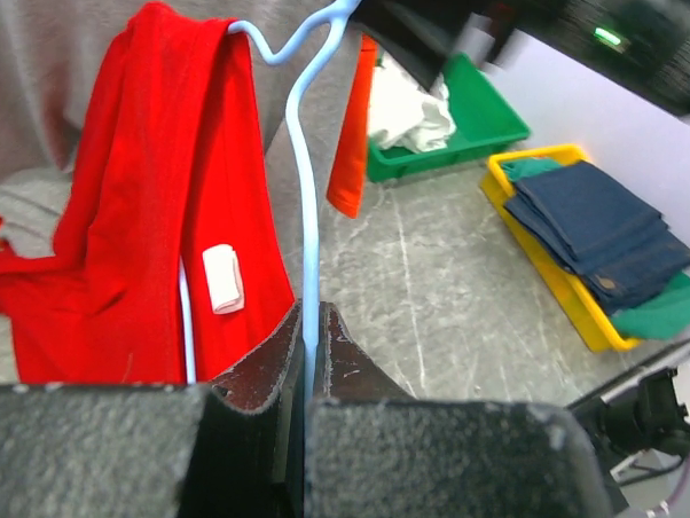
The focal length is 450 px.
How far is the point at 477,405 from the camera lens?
0.03 metres

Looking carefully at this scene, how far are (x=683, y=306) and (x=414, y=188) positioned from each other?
0.45 m

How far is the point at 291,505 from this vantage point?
7.5 cm

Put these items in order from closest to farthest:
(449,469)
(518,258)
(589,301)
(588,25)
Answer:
(449,469) < (588,25) < (589,301) < (518,258)

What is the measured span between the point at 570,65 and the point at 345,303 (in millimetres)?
669

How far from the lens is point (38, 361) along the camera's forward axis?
42.1 centimetres

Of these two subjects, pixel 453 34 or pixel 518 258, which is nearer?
pixel 453 34

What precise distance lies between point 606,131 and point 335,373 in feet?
3.07

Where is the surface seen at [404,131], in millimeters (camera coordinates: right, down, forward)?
(95, -206, 724)

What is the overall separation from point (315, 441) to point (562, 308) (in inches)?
31.06

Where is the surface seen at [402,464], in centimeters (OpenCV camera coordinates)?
(0.4, 1.4, 3.0)

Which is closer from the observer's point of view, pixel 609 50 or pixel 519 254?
pixel 609 50

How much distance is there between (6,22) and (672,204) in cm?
92.8

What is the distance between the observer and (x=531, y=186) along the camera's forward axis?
2.437 ft

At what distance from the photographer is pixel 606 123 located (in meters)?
0.84

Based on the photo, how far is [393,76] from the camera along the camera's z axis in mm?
735

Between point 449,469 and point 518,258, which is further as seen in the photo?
point 518,258

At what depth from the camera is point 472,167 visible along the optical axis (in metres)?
0.85

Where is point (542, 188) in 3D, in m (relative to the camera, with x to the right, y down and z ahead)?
(0.329, -0.117, 0.749)

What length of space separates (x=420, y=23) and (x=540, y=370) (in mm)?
566

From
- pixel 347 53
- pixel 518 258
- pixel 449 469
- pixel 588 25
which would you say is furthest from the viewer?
pixel 518 258

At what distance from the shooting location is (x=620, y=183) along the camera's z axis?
0.83m

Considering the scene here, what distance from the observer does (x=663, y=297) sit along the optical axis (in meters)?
0.72
